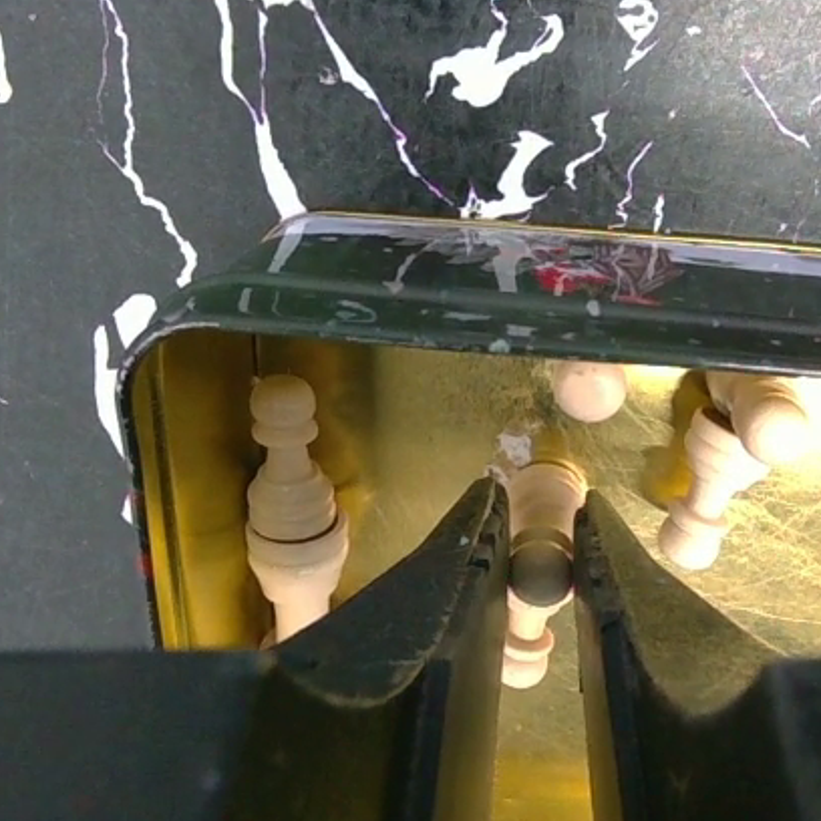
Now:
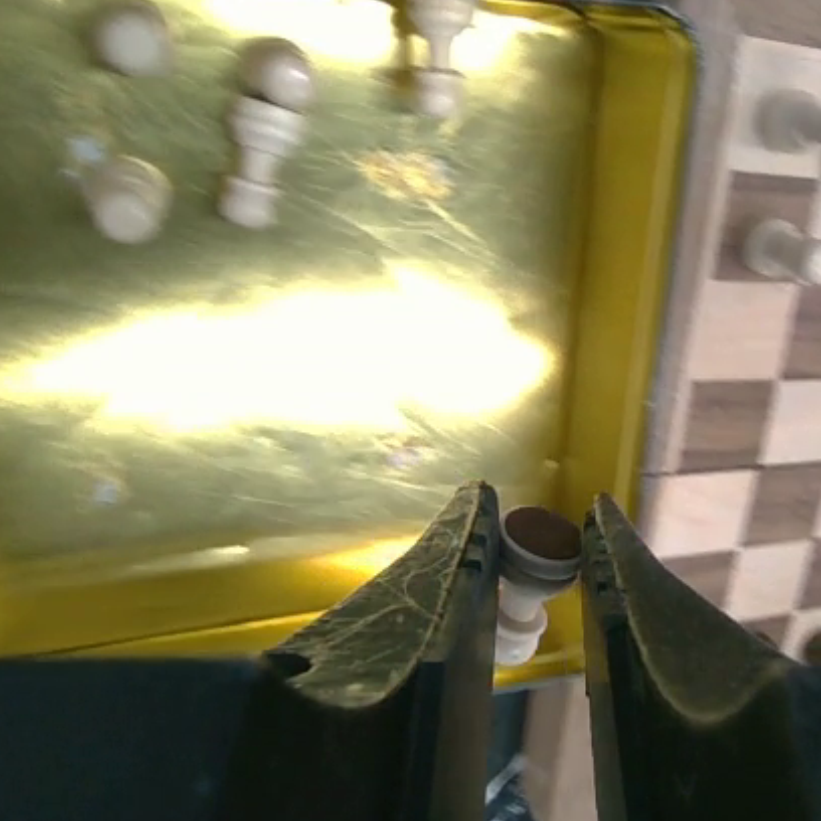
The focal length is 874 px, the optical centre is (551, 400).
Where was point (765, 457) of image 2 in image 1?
out of view
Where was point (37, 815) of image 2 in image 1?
on the gripper
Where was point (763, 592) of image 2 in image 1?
out of view
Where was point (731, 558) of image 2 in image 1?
out of view
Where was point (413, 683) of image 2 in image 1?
on the gripper
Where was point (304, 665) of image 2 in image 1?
on the gripper
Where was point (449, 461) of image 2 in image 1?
out of view
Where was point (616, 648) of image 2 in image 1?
on the gripper
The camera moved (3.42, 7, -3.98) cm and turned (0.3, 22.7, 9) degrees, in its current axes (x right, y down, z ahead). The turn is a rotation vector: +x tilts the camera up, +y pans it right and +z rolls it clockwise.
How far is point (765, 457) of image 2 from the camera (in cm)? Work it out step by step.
In image 1: out of view, so can't triangulate
Depth ≈ 27.1 cm
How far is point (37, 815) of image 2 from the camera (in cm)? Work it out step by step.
In image 1: it moves with the camera, so can't triangulate
Depth ≈ 2.9 cm
